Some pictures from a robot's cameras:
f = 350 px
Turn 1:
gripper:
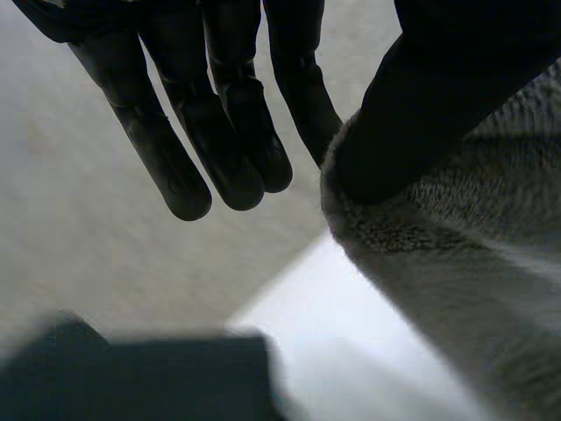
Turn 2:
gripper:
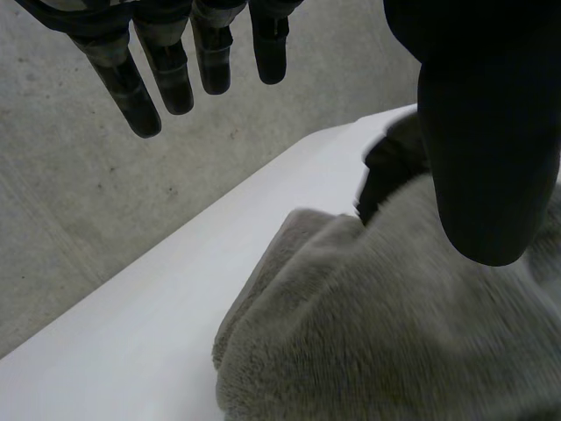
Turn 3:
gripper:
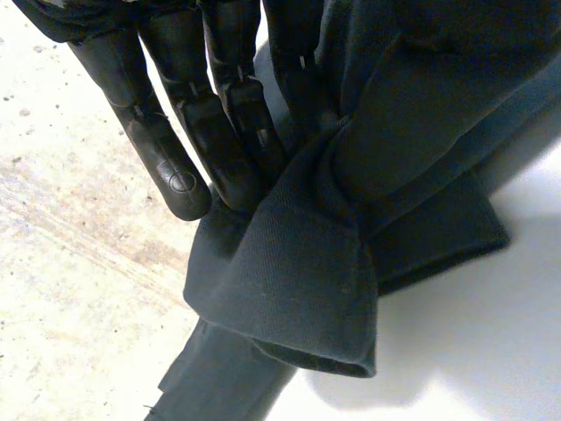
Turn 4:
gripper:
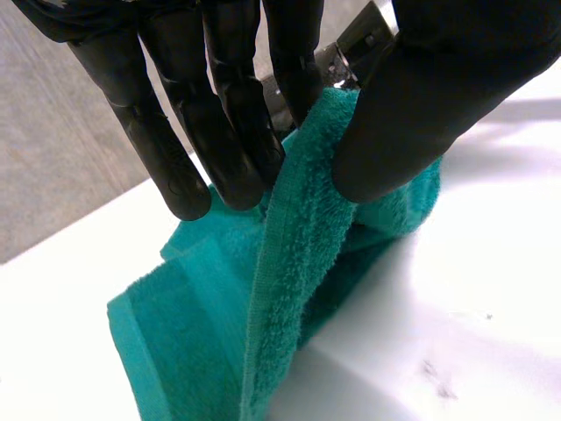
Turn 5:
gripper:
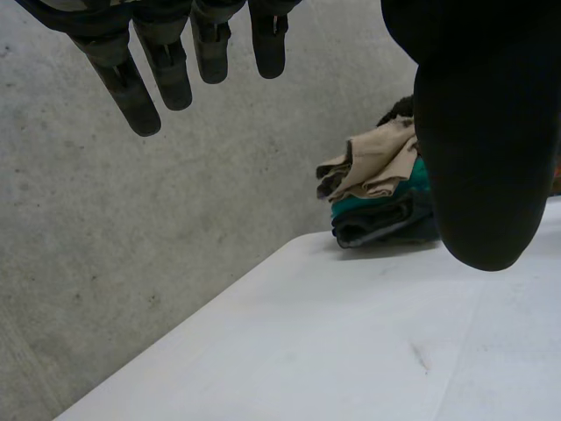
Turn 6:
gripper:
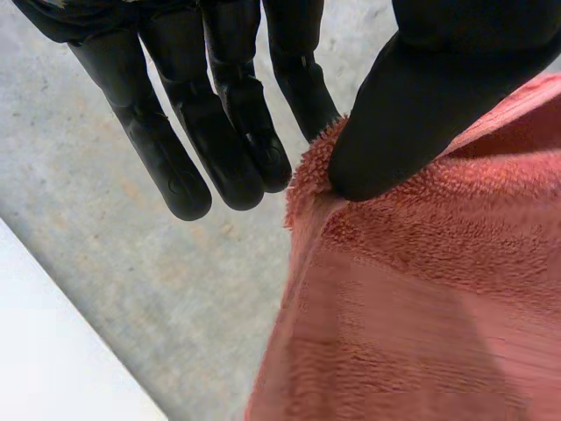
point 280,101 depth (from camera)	73.1 cm.
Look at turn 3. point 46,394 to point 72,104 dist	38.7 cm.
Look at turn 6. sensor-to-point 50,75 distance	68.9 cm.
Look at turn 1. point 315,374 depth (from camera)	31.6 cm.
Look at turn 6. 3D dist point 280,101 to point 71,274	54.4 cm.
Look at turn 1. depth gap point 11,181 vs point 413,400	25.2 cm.
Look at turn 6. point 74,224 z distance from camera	66.8 cm.
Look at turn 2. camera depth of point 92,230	61.6 cm.
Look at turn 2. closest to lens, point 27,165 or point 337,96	Point 27,165.
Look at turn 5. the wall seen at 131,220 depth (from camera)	67.0 cm.
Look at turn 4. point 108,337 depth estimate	31.0 cm.
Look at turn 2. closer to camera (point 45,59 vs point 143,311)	Point 143,311.
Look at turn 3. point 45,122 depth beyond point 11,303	6.4 cm.
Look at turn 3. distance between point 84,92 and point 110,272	27.2 cm.
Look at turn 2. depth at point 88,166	61.3 cm.
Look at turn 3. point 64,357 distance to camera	42.2 cm.
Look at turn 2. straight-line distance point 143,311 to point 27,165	33.3 cm.
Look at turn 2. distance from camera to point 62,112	58.7 cm.
